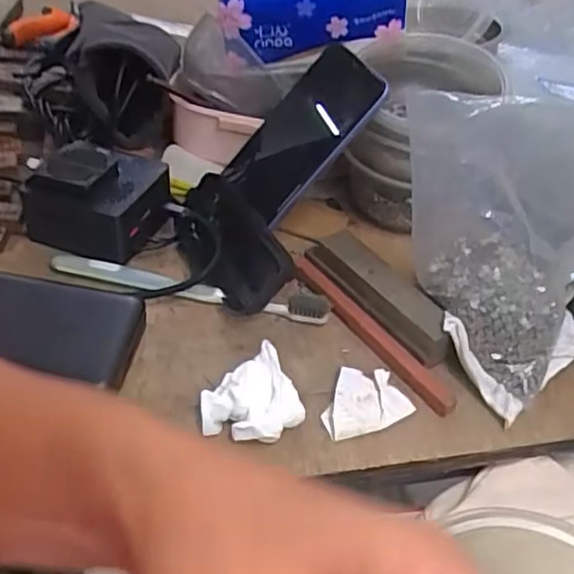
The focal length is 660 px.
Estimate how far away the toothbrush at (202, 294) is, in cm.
43.6
